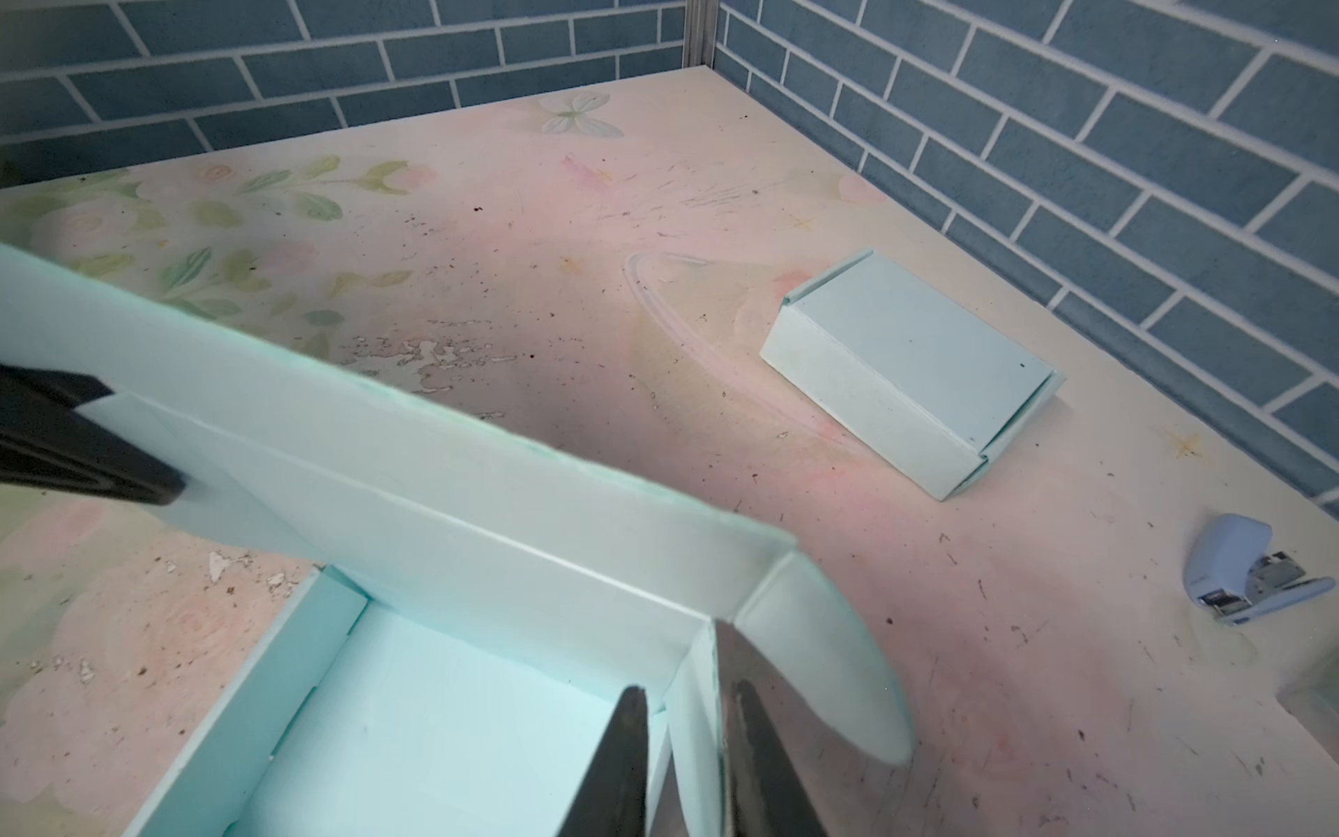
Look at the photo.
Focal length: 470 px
So if the box at pixel (913,373) were to go to where the small blue stapler at pixel (1220,573) is, what's that move in the camera's left/right, up/down and forward/back? Right by 15.4cm, then down by 10.6cm, then back by 3.2cm.
is the box at pixel (913,373) more than 10cm across
Write 1 for yes and 0 for no. 1
